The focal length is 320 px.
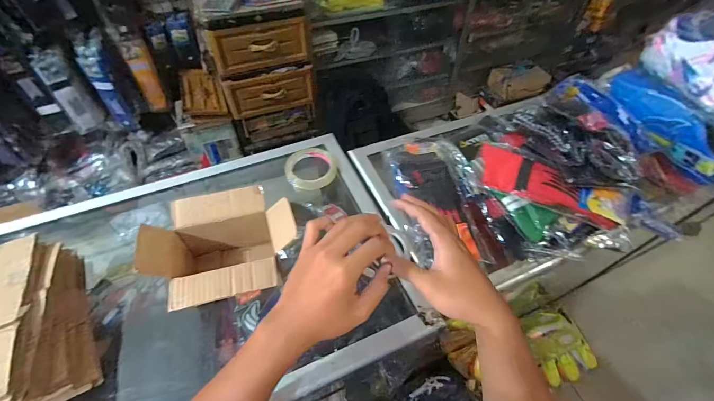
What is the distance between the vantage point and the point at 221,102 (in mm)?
1562

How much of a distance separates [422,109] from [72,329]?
2.207 meters

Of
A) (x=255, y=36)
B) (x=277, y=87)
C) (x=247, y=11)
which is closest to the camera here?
(x=247, y=11)

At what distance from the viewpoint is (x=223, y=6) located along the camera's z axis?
1270 millimetres

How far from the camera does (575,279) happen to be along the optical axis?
1.397 metres

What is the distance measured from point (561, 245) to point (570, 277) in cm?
108.5

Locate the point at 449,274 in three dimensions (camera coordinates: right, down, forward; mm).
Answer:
(98, 79, 344)

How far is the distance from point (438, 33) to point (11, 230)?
2.055 m

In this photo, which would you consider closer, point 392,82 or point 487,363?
point 487,363

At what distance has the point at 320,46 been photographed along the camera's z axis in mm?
1634

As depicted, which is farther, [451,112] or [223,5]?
[451,112]

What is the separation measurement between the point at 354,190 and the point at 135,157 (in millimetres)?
1638

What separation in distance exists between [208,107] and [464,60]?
161.4cm

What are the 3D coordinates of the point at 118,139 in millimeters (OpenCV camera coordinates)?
(-1276, -325, 1739)

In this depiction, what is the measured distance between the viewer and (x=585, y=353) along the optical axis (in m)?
1.374

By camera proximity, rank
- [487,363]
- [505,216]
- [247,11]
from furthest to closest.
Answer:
[247,11] > [505,216] > [487,363]

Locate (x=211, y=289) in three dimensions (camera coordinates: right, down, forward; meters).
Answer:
(-0.178, 0.108, 0.395)

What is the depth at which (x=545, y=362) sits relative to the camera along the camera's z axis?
1161 mm

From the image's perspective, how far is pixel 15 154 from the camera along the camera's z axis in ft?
4.818

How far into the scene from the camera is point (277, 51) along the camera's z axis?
1486 mm

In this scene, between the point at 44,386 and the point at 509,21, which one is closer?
the point at 44,386

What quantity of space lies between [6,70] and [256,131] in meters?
1.018

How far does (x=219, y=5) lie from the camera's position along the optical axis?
1.272m
